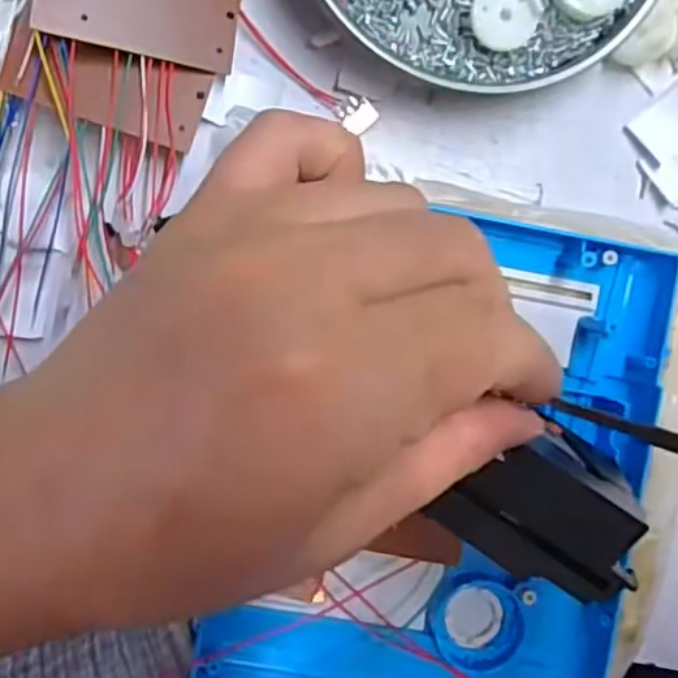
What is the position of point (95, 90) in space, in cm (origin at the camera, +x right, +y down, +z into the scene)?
(-8.2, -8.3, 23.3)

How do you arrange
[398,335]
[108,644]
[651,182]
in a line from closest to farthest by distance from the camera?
[398,335]
[651,182]
[108,644]

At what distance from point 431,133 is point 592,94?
0.062m

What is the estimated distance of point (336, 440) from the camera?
0.123 m

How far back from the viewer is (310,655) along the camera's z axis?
0.249 meters

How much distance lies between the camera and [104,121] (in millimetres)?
236

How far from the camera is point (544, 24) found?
0.840 ft

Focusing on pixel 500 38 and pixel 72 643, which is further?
pixel 72 643

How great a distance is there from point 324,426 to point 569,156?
0.655ft

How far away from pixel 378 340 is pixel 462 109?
6.67 inches

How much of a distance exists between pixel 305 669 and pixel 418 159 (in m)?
0.179

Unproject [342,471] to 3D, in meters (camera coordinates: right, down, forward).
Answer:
(0.000, 0.021, 0.124)

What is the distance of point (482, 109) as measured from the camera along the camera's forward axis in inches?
10.72

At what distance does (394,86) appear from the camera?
26.7 centimetres

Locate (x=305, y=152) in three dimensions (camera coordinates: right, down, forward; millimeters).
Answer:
(-8, -43, 167)

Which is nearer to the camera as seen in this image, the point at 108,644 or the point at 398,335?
the point at 398,335

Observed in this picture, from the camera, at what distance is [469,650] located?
0.867 feet

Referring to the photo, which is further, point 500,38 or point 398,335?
point 500,38

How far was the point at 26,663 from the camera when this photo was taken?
334 millimetres

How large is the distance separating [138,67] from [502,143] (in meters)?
0.134

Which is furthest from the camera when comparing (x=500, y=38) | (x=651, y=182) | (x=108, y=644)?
(x=108, y=644)

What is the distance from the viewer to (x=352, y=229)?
14.2cm

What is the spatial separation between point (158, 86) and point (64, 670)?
0.838ft
